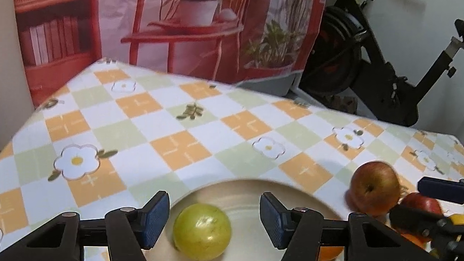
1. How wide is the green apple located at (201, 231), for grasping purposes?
1.8 inches
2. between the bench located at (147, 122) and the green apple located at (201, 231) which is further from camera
the bench
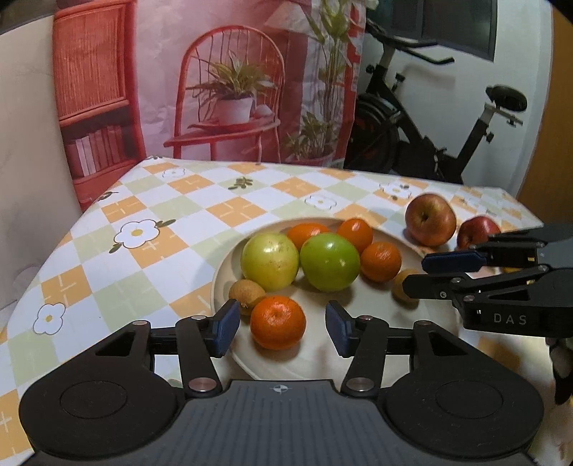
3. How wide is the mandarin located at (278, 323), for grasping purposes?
1.4 inches
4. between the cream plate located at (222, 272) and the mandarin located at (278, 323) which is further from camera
the cream plate
